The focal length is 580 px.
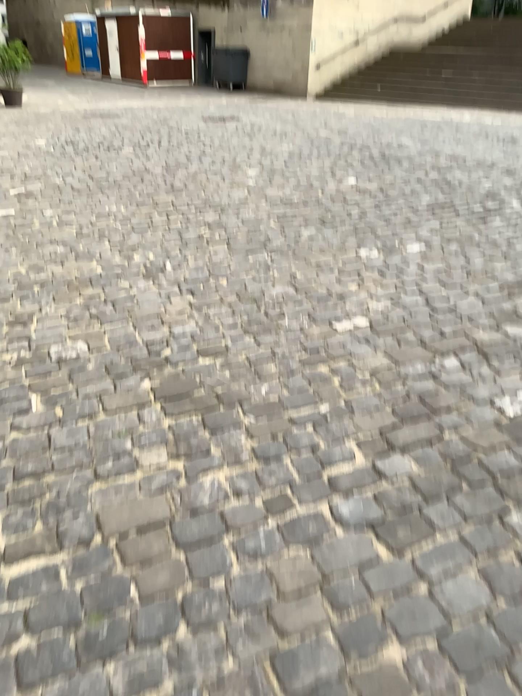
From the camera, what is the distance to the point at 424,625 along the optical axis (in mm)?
1491

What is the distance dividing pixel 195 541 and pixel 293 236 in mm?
3017

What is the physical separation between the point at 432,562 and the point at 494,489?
1.36 ft

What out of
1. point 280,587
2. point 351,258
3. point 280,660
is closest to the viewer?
point 280,660

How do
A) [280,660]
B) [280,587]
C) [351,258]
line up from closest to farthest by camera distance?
[280,660], [280,587], [351,258]

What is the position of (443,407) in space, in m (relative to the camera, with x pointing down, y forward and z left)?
(0.25, 2.35, -0.73)

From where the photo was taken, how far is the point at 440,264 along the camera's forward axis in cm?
383

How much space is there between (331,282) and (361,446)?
160 cm

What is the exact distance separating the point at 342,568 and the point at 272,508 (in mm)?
313

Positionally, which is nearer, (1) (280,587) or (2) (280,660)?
(2) (280,660)

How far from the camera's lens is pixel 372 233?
445 cm

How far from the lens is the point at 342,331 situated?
2.98 metres

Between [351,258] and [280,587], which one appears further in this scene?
[351,258]

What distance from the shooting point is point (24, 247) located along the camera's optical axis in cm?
405

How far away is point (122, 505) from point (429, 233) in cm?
338

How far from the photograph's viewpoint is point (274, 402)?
239 centimetres

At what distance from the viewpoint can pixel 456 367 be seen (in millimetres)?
2643

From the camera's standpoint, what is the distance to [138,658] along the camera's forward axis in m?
1.42

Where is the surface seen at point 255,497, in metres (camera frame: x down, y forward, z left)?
(0.50, 1.91, 0.02)

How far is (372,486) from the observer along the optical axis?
195cm

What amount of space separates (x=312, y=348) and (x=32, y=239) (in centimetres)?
250

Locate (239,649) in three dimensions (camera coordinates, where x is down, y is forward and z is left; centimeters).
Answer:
(75, 144, 6)
